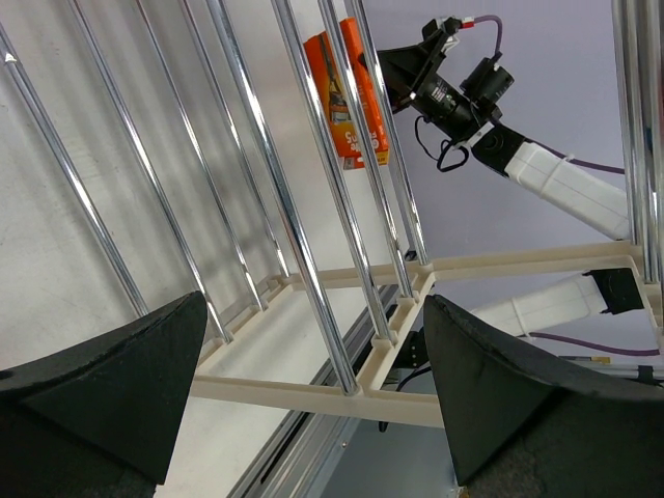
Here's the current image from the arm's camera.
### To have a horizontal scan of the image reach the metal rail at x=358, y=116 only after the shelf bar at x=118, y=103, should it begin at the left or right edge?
left

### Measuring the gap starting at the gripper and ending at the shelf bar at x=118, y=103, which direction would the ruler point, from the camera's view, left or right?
left

